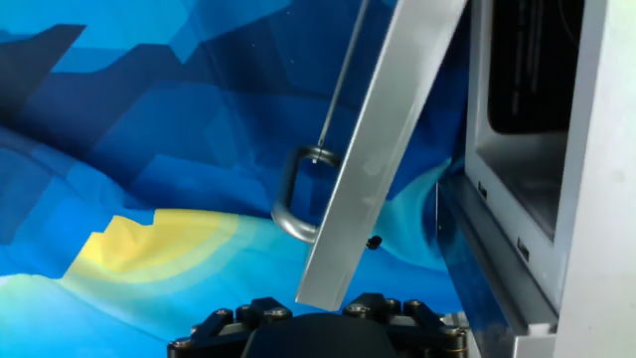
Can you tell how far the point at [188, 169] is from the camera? approximately 0.531 m
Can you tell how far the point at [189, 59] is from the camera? approximately 0.479 m
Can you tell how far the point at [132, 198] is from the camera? approximately 0.519 m
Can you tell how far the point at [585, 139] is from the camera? approximately 0.230 m
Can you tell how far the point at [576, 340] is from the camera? approximately 0.280 m
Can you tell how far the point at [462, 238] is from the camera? approximately 0.401 m
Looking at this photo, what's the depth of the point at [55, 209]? approximately 0.557 m
